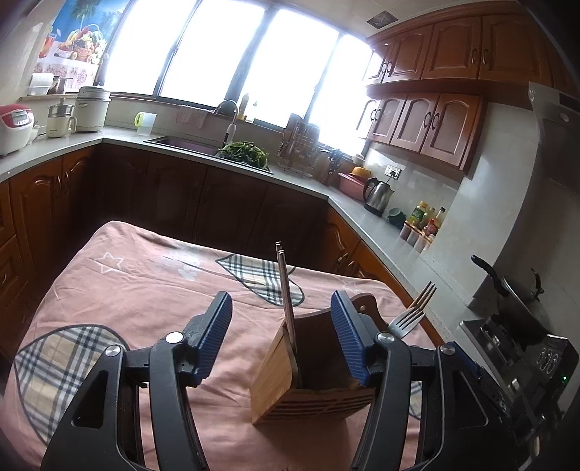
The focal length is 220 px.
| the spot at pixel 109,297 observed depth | 26.6 centimeters |
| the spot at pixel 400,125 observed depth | 112.6 centimeters |
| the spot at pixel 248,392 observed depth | 24.1 centimeters |
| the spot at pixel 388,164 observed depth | 161.4 centimeters |
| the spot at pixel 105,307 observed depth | 24.7 centimeters |
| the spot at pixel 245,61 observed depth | 142.6 centimeters |
